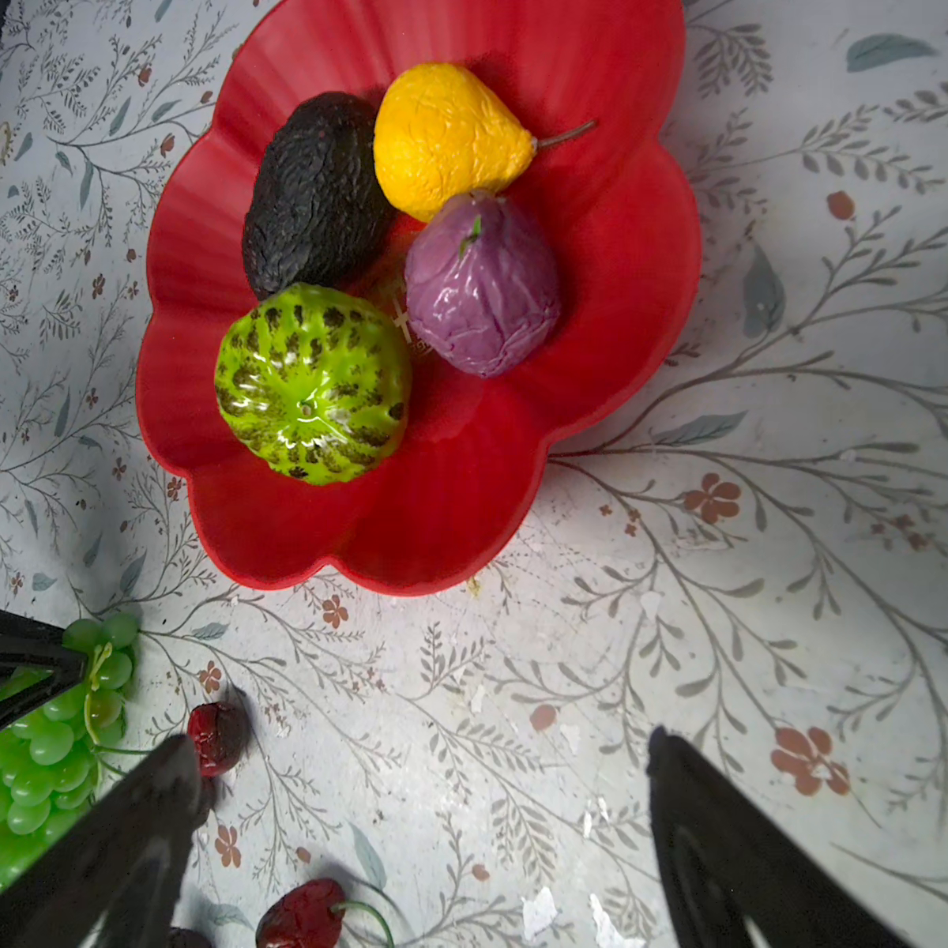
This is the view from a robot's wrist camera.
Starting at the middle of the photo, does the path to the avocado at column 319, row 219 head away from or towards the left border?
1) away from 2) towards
2

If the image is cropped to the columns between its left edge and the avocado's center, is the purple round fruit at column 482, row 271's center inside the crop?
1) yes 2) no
2

